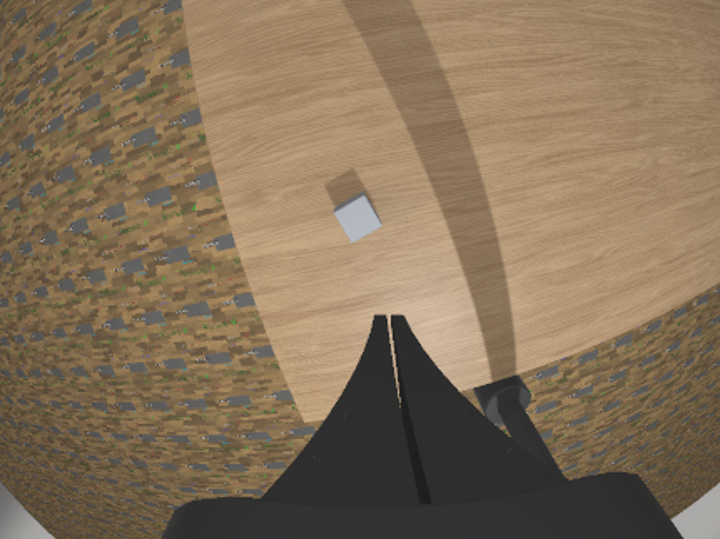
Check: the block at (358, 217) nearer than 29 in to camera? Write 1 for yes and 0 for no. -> 1
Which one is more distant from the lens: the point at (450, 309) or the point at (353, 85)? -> The point at (450, 309) is more distant.
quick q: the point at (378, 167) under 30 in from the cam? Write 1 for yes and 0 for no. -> 1
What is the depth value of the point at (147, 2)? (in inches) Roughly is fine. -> Roughly 32 in from the viewpoint.
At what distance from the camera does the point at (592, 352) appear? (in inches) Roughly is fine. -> 51 in, roughly.
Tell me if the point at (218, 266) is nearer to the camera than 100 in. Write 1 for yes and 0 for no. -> 1
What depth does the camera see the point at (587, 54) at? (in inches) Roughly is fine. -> 15 in, roughly.
